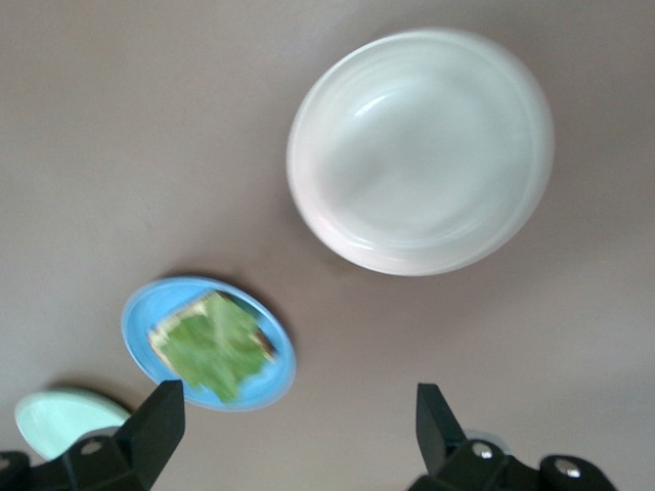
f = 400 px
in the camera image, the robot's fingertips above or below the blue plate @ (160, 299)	below
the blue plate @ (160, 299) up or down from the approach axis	down
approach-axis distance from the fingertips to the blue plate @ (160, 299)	0.270 m
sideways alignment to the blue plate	0.173 m to the left
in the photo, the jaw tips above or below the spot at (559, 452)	above
